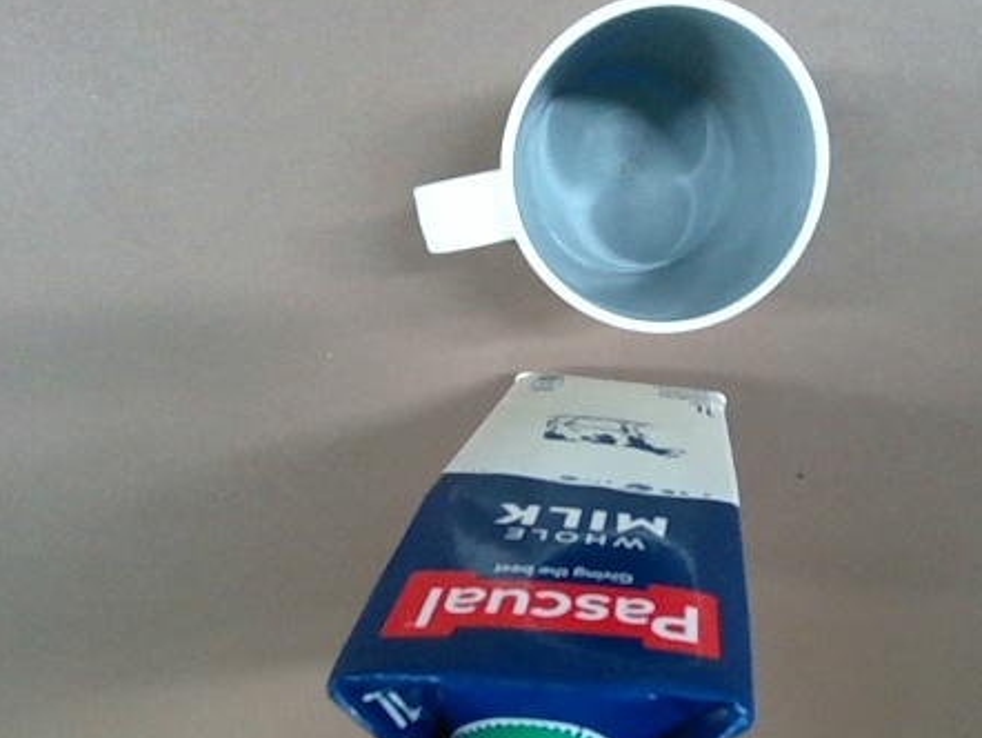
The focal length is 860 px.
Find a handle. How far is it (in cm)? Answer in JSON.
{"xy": [463, 214], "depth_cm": 22.7}
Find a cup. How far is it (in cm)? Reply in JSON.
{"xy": [656, 187], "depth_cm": 30.3}
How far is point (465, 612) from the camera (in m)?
0.14
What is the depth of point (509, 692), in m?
0.13
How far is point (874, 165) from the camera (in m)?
0.31
